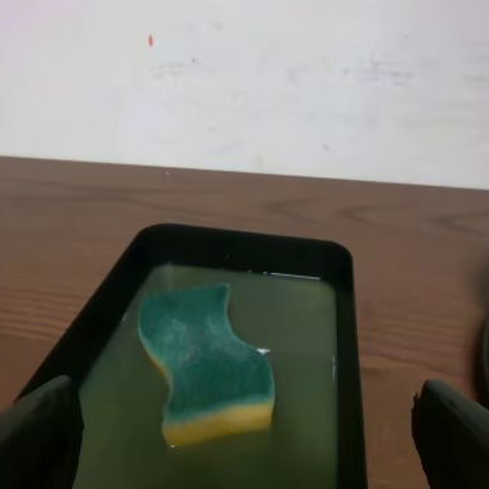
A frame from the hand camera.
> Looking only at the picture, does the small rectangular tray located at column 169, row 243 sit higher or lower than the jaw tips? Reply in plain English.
In the picture, the small rectangular tray located at column 169, row 243 appears higher than the jaw tips.
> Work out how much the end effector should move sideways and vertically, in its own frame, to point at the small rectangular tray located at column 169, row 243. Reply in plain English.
In gripper coordinates, pointing the fingers straight at the small rectangular tray located at column 169, row 243 calls for a shift of 0.073 meters left and 0.103 meters down.
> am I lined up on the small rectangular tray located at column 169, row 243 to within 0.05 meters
Nope.
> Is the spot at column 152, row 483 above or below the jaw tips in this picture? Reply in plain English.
In the picture, the spot at column 152, row 483 is below the jaw tips.
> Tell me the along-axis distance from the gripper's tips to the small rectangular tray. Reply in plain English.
The fingertips would draw level with the small rectangular tray after a forward move of 0.290 meters.
